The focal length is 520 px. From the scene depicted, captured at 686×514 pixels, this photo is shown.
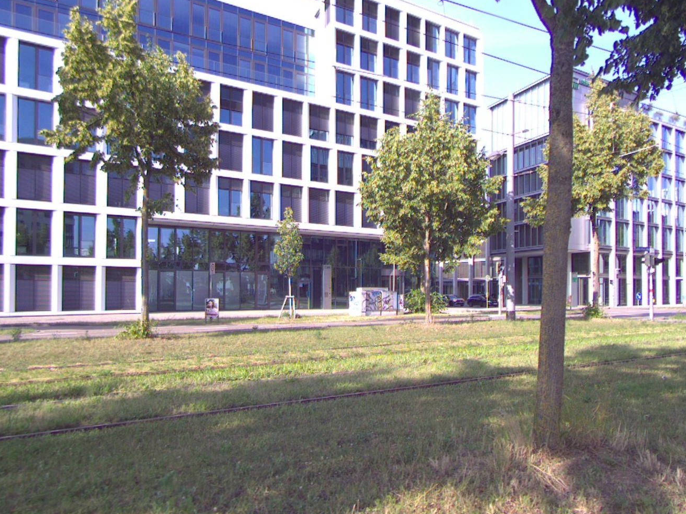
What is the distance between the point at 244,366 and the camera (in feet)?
28.0

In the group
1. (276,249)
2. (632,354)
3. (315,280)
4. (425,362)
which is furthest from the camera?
(315,280)

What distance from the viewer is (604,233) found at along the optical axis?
2757 inches

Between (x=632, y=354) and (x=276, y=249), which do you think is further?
(x=276, y=249)

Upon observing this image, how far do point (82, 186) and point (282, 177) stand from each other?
15.3 meters

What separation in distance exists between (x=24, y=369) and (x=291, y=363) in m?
4.45

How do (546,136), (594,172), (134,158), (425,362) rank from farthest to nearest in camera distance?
(594,172), (134,158), (425,362), (546,136)

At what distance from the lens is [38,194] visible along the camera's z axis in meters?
31.7

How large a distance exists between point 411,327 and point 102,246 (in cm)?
2509

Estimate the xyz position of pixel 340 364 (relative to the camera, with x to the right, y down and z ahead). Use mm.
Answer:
(-57, 1817, 9068)

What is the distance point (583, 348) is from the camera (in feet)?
38.4

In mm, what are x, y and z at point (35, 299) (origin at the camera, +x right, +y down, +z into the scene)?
(-19677, 2620, 31392)

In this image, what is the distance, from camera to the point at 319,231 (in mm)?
46617

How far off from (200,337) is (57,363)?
4.45m

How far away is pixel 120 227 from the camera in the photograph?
34.8 meters

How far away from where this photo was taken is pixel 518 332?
50.4 ft

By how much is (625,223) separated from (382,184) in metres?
64.5

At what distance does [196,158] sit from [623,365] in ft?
35.9

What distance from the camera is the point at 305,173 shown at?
43306 millimetres

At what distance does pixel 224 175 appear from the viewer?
3939 cm

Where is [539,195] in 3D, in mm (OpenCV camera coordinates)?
(1432, -432, 3972)

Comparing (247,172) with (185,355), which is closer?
(185,355)

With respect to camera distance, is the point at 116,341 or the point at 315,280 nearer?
the point at 116,341
